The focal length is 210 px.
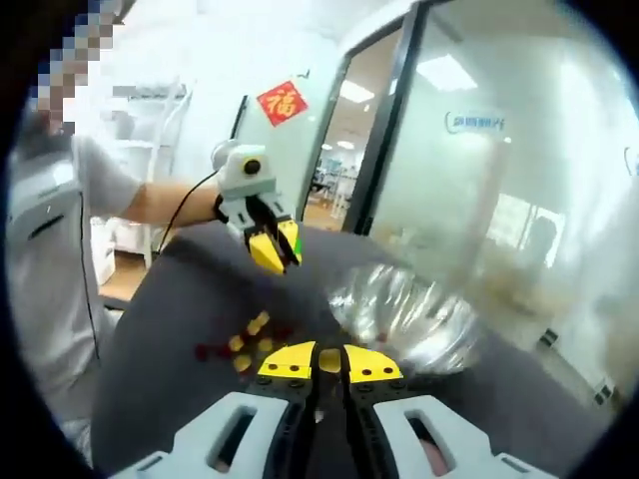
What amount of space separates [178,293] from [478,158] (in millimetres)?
779

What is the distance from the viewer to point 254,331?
0.769 feet

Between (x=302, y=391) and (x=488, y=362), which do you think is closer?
(x=302, y=391)

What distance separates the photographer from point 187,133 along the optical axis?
1.408 m

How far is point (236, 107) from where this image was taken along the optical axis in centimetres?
142.2

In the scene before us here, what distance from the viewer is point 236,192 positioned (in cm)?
25.6

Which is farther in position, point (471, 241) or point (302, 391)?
point (471, 241)

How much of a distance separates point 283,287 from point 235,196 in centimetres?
17.3

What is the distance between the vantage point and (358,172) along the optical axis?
97.1cm

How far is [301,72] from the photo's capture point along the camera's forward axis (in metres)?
1.400

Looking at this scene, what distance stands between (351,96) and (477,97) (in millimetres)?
1618

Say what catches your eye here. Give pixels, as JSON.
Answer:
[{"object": "yellow candy", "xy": [329, 360]}]

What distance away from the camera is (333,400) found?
6.78 inches

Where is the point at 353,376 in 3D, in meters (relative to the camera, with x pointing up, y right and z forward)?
(-0.055, 0.011, 0.076)

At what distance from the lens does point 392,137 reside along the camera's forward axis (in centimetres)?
85.1

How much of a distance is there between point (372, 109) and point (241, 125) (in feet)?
4.335

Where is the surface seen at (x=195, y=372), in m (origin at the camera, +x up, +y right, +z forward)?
(-0.125, -0.130, 0.148)

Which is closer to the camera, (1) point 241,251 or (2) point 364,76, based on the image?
(1) point 241,251
